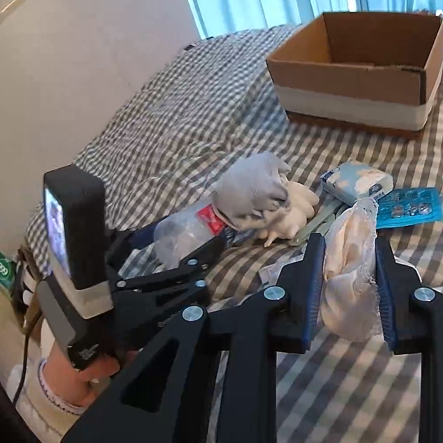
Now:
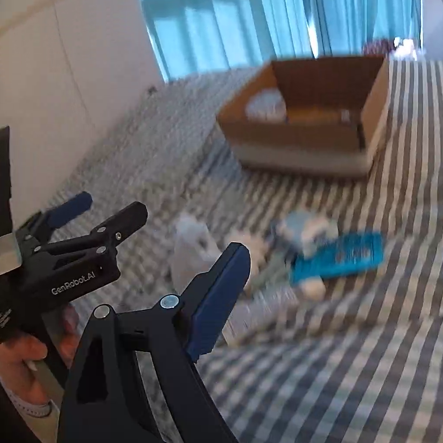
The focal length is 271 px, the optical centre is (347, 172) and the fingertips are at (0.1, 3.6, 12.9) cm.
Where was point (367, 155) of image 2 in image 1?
[424, 111]
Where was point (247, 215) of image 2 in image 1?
[293, 165]
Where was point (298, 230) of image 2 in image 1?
[352, 181]
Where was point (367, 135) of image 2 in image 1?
[427, 90]
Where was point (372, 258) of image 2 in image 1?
[430, 216]
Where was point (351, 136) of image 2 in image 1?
[414, 88]
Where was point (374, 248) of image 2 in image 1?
[432, 205]
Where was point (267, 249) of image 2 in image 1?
[316, 201]
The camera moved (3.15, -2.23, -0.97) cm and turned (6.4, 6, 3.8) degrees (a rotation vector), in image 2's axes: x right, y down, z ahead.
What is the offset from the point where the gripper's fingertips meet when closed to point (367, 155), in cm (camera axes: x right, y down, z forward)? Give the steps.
In image 1: (424, 111)
Lens distortion: too large to triangulate
Depth ≈ 34.6 cm
Right of the camera = (x − centre x) × depth / focal length = (367 − 347) × 34.6 / 271 = 2.6 cm
Down from the camera = (y − centre y) × depth / focal length = (155 − 172) × 34.6 / 271 = -2.2 cm
Offset = (right, down, depth) − fingertips = (2.6, -2.2, 34.6) − (0.1, 3.6, 12.9) = (2.5, -5.8, 21.7) cm
If I closed now, would that point be between the fingertips? no
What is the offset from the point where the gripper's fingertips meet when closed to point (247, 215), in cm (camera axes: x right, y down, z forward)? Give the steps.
In image 1: (293, 165)
Lens distortion: too large to triangulate
Depth ≈ 35.4 cm
Right of the camera ≈ -14.0 cm
Down from the camera ≈ 5.9 cm
Offset = (right, down, depth) − fingertips = (-14.0, 5.9, 35.4) − (0.1, 3.6, 12.9) = (-14.1, 2.3, 22.5) cm
If I closed now, would that point be between the fingertips? no
